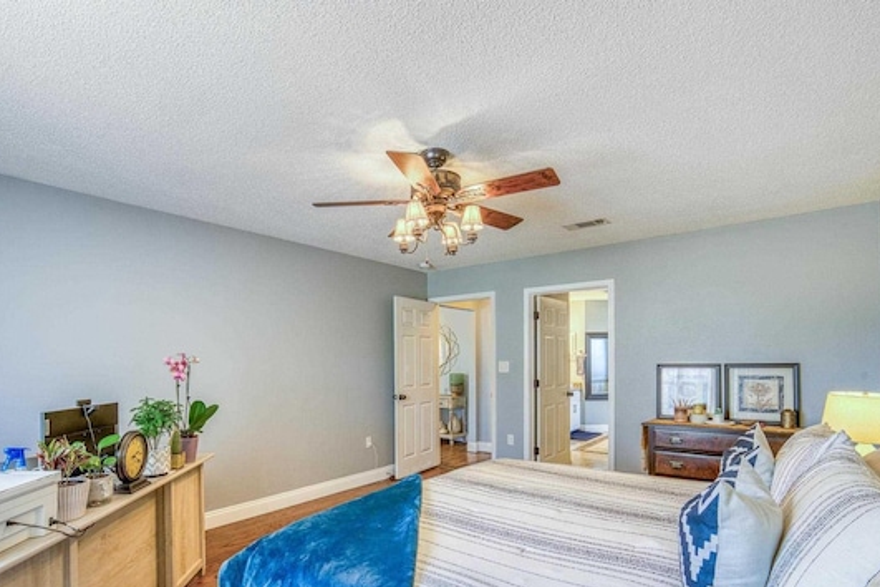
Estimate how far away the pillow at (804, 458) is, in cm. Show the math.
Edge pixels: (771, 495), (847, 434)
Actual size ~ 32.9 cm
Apparent size = sqrt((847 - 771)**2 + (495 - 434)**2) = 97 px
Focal length ~ 460 px
Depth = focal length * actual size / apparent size = 460 * 32.9 / 97 = 156.0 cm
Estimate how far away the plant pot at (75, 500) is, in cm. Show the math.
Edge pixels: (71, 479), (71, 522)
Actual size ~ 15.7 cm
Apparent size = 522 - 479 = 43 px
Depth = focal length * actual size / apparent size = 460 * 15.7 / 43 = 168.0 cm
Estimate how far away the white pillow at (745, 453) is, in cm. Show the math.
Edge pixels: (761, 425), (761, 481)
Actual size ~ 20.1 cm
Apparent size = 481 - 425 = 56 px
Depth = focal length * actual size / apparent size = 460 * 20.1 / 56 = 165.1 cm
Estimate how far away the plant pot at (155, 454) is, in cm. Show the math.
Edge pixels: (158, 435), (158, 476)
Actual size ~ 20.9 cm
Apparent size = 476 - 435 = 41 px
Depth = focal length * actual size / apparent size = 460 * 20.9 / 41 = 234.5 cm
